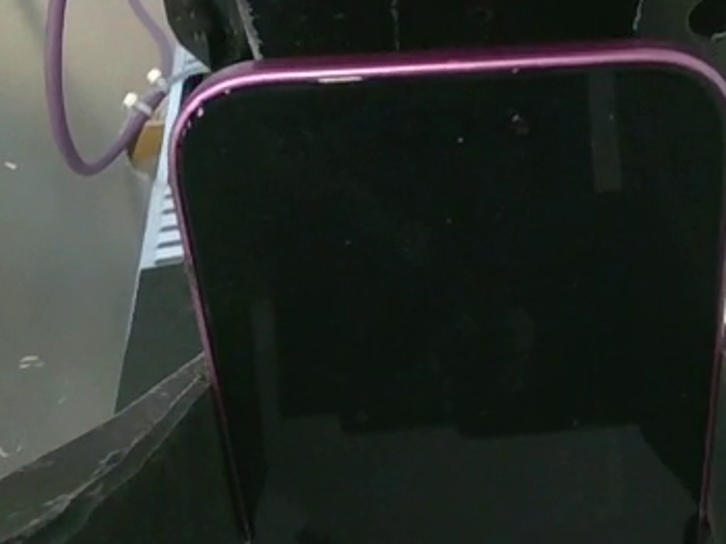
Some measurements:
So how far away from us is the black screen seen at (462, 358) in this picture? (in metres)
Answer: About 0.122 metres from the camera.
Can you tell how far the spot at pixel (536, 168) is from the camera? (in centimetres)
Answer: I'd say 10.8 centimetres.
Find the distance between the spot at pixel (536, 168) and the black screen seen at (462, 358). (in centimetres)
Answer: ~2.9 centimetres
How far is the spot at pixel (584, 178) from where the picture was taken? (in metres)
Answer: Depth: 0.108 metres.
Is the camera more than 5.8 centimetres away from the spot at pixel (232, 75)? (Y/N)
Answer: Y
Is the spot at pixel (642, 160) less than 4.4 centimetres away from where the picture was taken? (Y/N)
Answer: N
